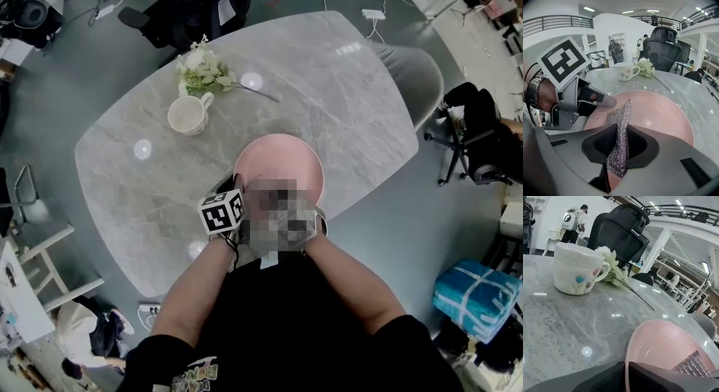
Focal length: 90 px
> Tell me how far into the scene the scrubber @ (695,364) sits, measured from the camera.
Close to 6.4 centimeters.
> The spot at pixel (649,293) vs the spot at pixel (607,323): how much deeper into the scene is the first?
31.0 centimeters farther.
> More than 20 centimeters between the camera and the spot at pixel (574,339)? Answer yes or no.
no
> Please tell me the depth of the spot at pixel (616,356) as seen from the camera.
Around 11.0 centimeters.
